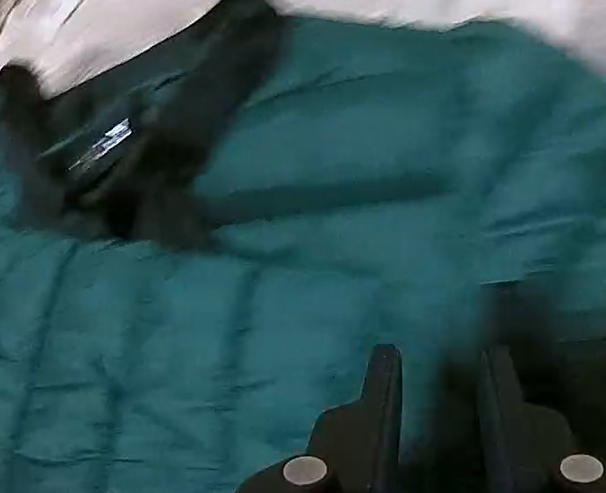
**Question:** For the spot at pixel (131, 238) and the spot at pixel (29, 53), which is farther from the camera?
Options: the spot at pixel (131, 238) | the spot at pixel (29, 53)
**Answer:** the spot at pixel (29, 53)

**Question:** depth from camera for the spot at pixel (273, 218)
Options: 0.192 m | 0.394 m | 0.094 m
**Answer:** 0.192 m

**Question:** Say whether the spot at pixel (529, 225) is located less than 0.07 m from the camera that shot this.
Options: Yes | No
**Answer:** No

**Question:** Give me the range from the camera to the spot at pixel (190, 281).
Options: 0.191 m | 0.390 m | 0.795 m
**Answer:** 0.191 m

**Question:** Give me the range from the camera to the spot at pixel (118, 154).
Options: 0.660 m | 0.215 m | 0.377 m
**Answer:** 0.215 m

